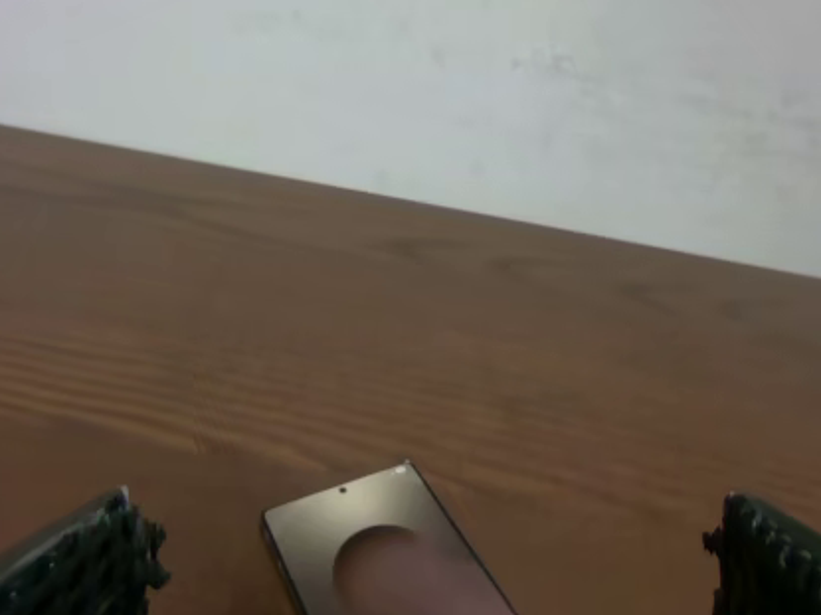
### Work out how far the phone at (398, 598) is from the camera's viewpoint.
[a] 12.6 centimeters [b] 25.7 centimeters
b

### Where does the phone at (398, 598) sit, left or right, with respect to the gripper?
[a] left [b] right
a

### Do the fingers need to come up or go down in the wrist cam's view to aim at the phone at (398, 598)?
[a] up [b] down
b

